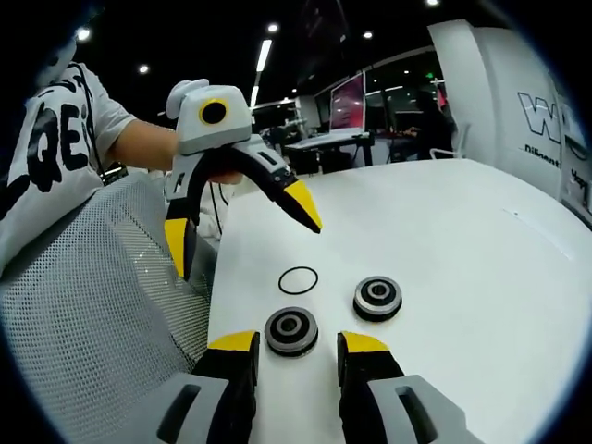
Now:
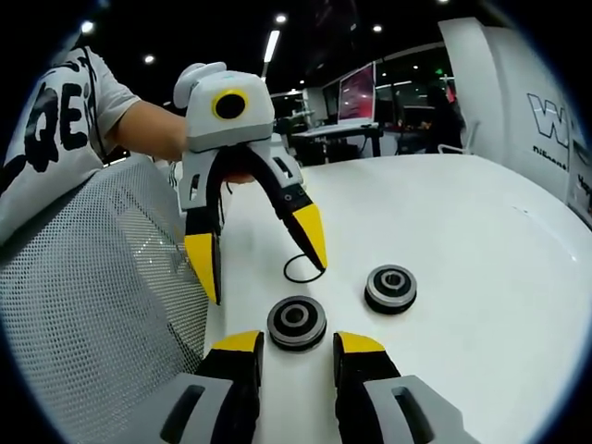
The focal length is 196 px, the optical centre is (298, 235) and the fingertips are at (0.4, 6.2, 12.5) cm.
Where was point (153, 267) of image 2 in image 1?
[151, 278]
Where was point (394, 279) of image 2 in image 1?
[380, 290]
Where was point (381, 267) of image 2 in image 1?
[368, 279]
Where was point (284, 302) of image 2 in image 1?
[279, 312]
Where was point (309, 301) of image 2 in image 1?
[302, 311]
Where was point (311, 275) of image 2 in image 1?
[303, 287]
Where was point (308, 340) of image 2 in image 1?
[302, 347]
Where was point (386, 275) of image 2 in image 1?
[372, 286]
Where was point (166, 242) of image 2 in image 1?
[163, 256]
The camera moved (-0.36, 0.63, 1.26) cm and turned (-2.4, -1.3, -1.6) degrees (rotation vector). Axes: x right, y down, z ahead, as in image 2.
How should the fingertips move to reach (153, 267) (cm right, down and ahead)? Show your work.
Match in image 1: (151, 278)
Lens distortion: too large to triangulate
Depth ≈ 15.5 cm
Right of the camera ≈ -14.5 cm
Down from the camera ≈ 3.2 cm
From the fingertips = (right, down, depth) - fingertips = (-14.5, 3.2, 15.5) - (0.4, 6.2, 12.5) = (-14.9, -3.0, 3.0) cm
Between the fingers? no
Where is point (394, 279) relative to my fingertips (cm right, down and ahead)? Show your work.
Match in image 1: (380, 290)
Lens distortion: too large to triangulate
Depth ≈ 14.0 cm
Right of the camera ≈ 7.7 cm
Down from the camera ≈ 3.5 cm
From the fingertips = (right, down, depth) - fingertips = (7.7, 3.5, 14.0) - (0.4, 6.2, 12.5) = (7.3, -2.7, 1.5) cm
Between the fingers? no
